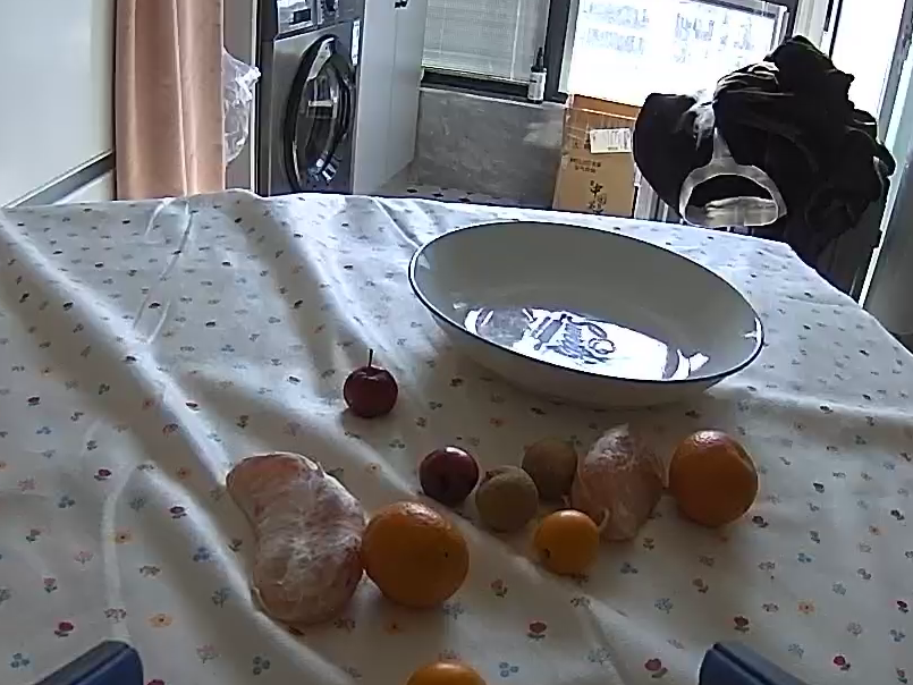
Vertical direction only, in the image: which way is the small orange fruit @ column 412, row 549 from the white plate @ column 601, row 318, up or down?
Down.
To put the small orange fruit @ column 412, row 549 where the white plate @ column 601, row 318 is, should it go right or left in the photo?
Right.
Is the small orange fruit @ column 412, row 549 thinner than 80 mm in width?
Yes.
